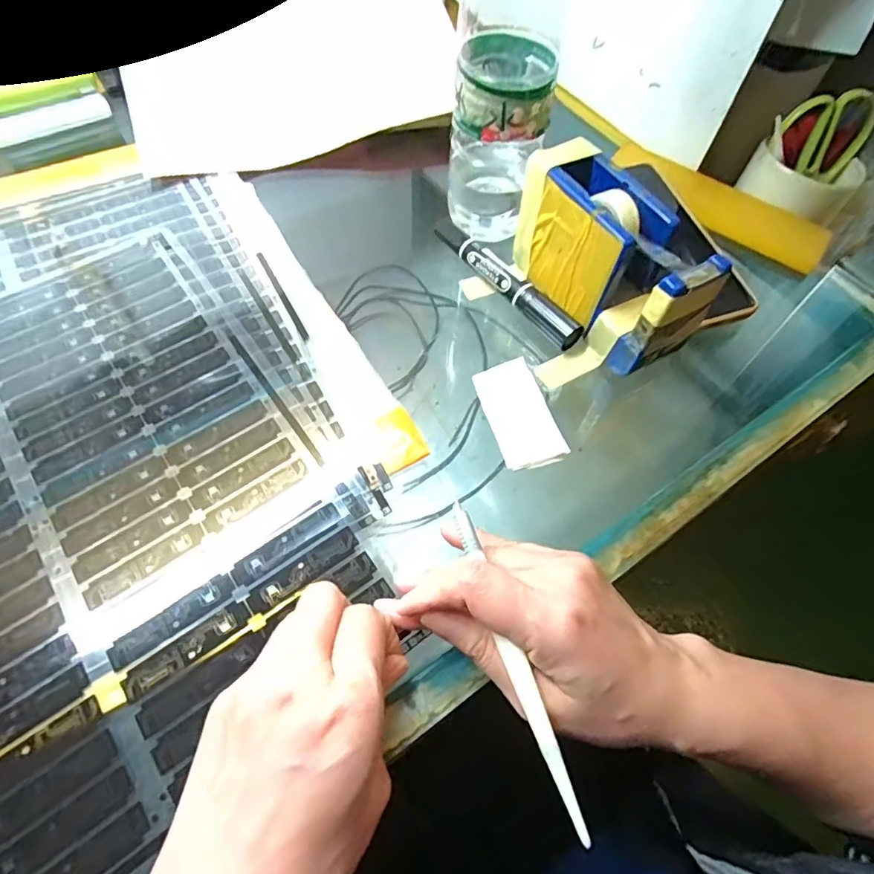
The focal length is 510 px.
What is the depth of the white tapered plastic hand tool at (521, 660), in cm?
21.5
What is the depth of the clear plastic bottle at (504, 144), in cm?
36.0
